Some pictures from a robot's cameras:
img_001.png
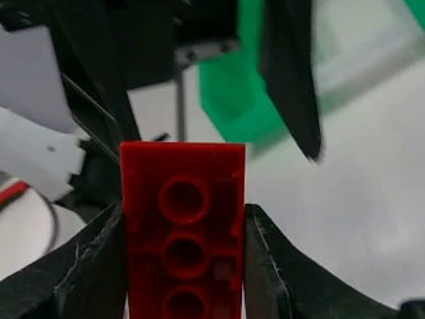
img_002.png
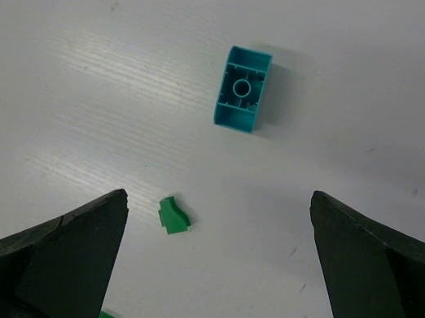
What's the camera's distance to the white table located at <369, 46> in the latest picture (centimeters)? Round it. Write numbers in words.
Twenty-six centimetres

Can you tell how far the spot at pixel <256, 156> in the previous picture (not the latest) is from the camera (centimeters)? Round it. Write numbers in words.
Sixty centimetres

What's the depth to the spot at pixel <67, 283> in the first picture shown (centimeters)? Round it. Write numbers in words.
Nine centimetres

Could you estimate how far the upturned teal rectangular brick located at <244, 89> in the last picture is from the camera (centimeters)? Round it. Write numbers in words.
Twenty-four centimetres

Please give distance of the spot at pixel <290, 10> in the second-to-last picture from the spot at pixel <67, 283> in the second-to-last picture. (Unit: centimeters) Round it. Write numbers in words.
Eighteen centimetres

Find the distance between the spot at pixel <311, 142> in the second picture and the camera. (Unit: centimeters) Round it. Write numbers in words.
Twenty-eight centimetres

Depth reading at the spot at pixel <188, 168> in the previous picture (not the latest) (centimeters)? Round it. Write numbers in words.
Thirteen centimetres

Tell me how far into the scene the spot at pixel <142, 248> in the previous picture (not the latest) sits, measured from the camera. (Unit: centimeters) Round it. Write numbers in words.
Thirteen centimetres

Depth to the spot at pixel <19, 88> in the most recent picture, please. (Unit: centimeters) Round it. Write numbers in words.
Thirty-two centimetres

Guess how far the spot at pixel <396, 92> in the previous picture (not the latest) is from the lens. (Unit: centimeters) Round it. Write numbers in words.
Fifty-one centimetres

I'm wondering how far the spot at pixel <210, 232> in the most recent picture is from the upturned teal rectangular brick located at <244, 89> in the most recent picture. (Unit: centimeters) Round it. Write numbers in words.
Fourteen centimetres

